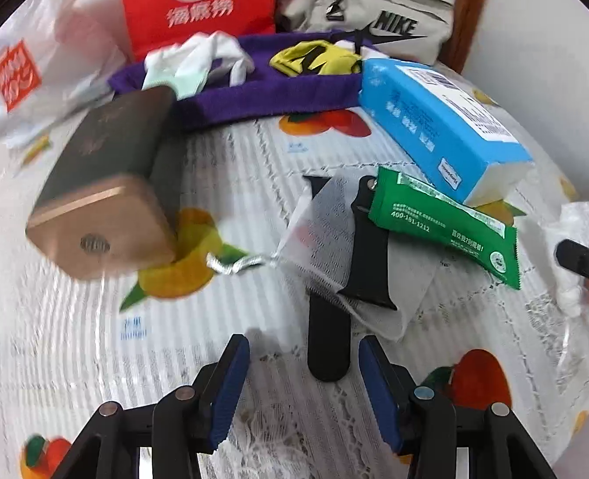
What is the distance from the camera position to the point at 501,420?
4.8 centimetres

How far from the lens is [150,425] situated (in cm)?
5.9

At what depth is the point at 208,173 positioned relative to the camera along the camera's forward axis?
0.615ft

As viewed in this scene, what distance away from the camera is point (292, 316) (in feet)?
0.42

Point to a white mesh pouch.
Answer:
[321,240]

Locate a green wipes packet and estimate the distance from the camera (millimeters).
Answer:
[445,227], 155 millimeters

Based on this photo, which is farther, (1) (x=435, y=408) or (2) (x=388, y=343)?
(2) (x=388, y=343)

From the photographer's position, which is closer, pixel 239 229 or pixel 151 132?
pixel 151 132

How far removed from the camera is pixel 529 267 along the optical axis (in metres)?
0.15

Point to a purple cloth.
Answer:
(264, 95)

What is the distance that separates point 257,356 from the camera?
11.7 cm

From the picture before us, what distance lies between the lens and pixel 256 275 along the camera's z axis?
14.2 cm

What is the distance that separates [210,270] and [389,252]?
10.3cm

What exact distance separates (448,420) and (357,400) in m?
0.06

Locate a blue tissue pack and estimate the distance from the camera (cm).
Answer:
(435, 129), 16.7 cm

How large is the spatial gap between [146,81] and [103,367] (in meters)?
0.25

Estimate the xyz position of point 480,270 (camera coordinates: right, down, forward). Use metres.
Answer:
(0.124, 0.017, 0.149)

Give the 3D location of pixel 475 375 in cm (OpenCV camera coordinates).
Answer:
(10.2, 7.2, 11.1)

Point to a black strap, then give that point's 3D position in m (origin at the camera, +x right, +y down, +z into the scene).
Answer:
(328, 336), at (0.016, 0.046, 0.122)

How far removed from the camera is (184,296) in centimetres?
13.3

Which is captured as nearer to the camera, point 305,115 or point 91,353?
point 91,353

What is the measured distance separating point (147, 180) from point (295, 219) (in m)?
0.09
